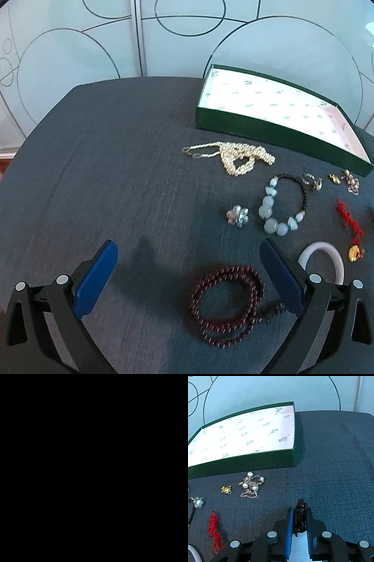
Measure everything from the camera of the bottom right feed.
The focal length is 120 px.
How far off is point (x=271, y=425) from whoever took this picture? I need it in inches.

Looks like 11.1 in.

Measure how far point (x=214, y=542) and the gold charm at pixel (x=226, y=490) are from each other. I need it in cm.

8.2 cm or so.

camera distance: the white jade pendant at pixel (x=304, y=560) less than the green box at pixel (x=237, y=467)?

Yes.

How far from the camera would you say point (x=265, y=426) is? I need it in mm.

The depth is 284 mm.

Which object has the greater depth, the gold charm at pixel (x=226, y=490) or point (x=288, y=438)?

Looks like point (x=288, y=438).

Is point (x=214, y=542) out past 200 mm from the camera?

No.

